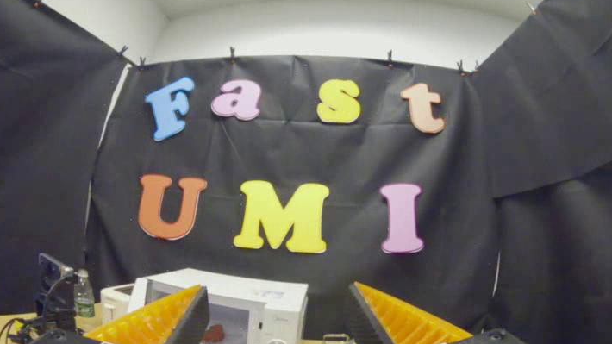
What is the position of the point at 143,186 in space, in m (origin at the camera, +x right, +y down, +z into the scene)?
(-0.719, 0.071, 1.058)

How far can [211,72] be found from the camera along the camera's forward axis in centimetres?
128.4

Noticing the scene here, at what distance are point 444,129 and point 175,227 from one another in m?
1.254

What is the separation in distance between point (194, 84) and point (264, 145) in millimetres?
558

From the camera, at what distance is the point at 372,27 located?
184.3 centimetres

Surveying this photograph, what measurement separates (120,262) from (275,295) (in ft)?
2.574

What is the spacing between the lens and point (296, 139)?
1162 mm

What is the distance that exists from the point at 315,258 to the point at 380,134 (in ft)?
2.082

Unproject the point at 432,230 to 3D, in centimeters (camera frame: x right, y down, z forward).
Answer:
(50.9, 25.6, 98.7)

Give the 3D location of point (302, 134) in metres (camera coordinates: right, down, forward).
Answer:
(-0.015, -0.182, 1.167)

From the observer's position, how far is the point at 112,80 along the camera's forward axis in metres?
1.175

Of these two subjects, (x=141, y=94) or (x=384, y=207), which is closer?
(x=384, y=207)

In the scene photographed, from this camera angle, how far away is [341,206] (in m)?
1.055

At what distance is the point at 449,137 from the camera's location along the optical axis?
108.7cm

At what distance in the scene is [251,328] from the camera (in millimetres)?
542

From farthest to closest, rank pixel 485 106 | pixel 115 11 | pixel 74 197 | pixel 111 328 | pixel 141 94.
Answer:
pixel 115 11 > pixel 141 94 > pixel 485 106 > pixel 74 197 > pixel 111 328

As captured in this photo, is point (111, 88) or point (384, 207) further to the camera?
point (111, 88)

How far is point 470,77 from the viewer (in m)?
1.186

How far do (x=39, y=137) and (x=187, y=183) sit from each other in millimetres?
818

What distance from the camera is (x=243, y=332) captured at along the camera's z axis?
0.674 m

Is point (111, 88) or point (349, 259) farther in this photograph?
point (111, 88)

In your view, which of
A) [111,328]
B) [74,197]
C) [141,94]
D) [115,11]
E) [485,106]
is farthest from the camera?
[115,11]

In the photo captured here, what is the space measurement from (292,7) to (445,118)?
1.793m
